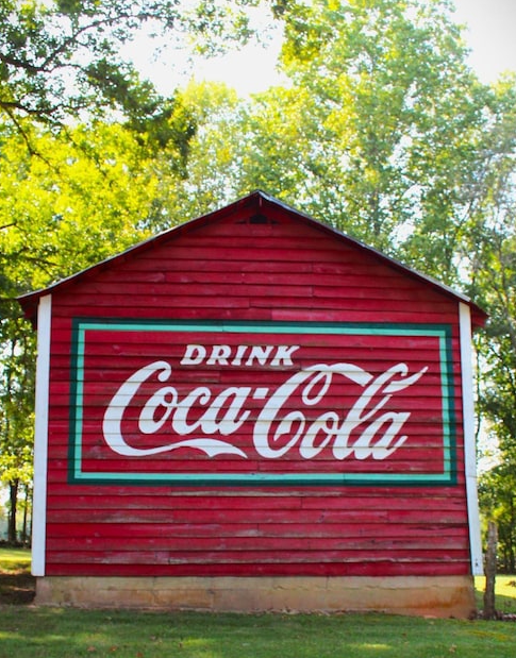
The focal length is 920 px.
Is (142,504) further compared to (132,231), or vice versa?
(132,231)

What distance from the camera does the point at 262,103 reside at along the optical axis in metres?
38.5

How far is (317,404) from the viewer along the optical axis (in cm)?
1224

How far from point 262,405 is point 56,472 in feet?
9.16

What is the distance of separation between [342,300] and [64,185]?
35.7ft

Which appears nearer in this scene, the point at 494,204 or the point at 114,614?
the point at 114,614

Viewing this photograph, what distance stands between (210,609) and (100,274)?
462 centimetres

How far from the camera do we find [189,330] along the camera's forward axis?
1230 cm

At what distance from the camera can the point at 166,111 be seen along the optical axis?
18.8 meters

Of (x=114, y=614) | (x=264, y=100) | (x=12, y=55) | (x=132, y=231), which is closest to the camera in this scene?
(x=114, y=614)

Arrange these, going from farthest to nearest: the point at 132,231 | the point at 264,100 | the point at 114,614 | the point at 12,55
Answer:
1. the point at 264,100
2. the point at 132,231
3. the point at 12,55
4. the point at 114,614

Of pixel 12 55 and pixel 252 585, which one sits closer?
pixel 252 585

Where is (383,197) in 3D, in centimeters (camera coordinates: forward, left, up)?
(3494, -475, 499)

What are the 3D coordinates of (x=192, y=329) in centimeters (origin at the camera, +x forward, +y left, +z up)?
(1230, 88, 0)

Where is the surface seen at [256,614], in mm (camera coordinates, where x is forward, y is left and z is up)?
(11292, 13, -3529)

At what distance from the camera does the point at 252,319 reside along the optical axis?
12418 mm

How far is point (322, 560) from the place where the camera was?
1186cm

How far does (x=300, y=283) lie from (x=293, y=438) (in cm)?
213

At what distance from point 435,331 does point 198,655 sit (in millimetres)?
5942

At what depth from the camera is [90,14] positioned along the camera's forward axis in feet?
59.8

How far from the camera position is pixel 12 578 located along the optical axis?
15.6 metres

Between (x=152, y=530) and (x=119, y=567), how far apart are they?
609mm

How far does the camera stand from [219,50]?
2036 centimetres
